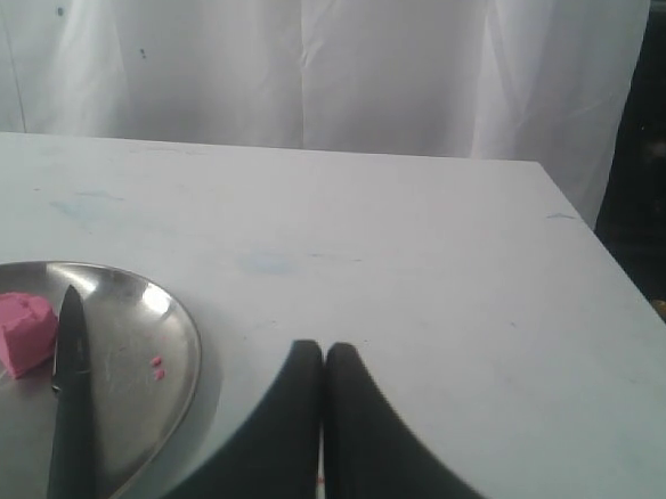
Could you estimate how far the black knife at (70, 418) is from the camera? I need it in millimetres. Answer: 333 mm
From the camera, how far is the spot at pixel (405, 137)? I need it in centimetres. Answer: 80 cm
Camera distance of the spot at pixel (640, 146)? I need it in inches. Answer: 64 in
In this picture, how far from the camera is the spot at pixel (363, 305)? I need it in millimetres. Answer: 460 mm
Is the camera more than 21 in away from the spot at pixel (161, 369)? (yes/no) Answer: No
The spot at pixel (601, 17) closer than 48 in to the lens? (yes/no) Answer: Yes
